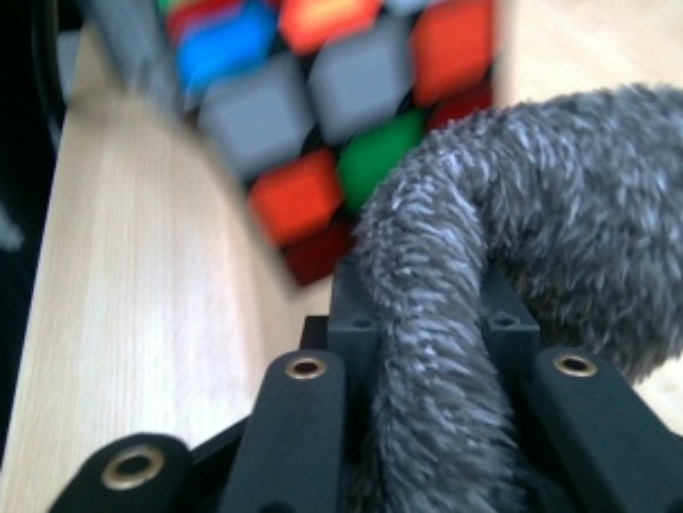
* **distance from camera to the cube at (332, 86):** 10.8 centimeters
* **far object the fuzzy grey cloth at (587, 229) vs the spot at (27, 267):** The spot at (27, 267)
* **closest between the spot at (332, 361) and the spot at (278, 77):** The spot at (332, 361)
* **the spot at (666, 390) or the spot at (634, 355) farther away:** The spot at (666, 390)
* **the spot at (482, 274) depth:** 8.3 centimeters
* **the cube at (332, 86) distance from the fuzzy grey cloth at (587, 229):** 6.1 centimeters
